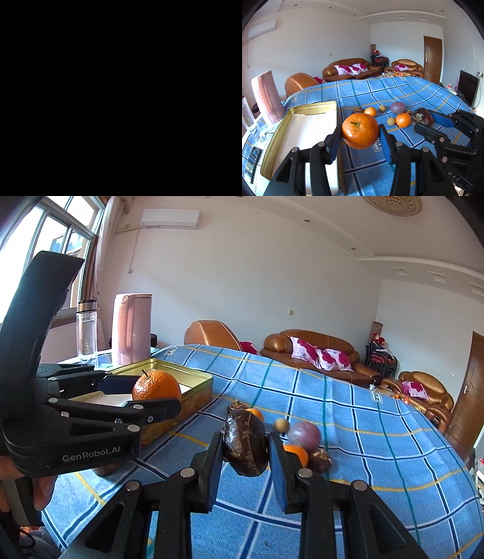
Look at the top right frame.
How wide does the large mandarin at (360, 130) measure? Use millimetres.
44 mm
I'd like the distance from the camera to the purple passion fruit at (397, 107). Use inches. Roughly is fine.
11 in
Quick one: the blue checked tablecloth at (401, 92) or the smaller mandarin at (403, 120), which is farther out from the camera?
the blue checked tablecloth
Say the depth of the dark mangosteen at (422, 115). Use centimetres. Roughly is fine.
11 cm
